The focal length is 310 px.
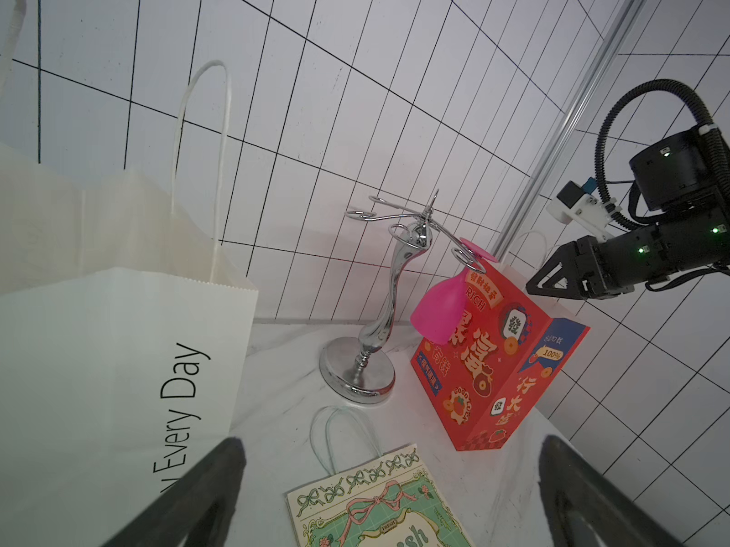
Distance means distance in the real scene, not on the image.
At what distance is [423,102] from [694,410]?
2.386 feet

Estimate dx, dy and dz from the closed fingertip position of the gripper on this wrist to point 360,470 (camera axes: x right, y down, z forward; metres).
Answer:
(-0.010, 0.196, 0.317)

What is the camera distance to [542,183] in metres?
0.792

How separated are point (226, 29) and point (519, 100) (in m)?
0.587

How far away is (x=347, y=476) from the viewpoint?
39.8cm

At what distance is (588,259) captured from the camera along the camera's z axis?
34.2 cm

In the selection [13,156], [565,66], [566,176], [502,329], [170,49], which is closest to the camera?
[13,156]

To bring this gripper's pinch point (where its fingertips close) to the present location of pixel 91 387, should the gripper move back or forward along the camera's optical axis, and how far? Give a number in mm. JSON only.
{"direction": "forward", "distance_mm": 62}

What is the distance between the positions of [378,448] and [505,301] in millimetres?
290

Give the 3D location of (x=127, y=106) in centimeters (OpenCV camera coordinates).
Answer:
(-29.2, -19.3, 39.6)

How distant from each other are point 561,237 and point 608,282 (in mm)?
481

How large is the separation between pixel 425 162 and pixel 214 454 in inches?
24.95

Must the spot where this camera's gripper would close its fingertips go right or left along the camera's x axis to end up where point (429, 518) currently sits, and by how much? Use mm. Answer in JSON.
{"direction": "right", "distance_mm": 79}

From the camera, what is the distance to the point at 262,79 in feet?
1.455

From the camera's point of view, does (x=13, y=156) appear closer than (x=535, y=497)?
No

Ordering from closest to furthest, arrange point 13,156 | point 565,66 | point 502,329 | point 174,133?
point 13,156
point 174,133
point 502,329
point 565,66

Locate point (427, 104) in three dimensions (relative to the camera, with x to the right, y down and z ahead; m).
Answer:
(0.120, -0.298, 0.575)

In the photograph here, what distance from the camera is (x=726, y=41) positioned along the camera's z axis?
0.542 m

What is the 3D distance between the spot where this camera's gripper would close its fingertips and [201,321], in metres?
0.132

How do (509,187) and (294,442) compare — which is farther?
(509,187)

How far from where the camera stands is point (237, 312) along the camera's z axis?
191 millimetres

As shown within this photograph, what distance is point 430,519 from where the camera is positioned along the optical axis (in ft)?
1.288

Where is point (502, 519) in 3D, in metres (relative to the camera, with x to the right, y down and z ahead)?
(0.197, 0.331, 0.431)

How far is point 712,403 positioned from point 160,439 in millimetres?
818

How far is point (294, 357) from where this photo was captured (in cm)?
55.2

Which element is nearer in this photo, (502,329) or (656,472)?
(502,329)

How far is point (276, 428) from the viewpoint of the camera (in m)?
0.422
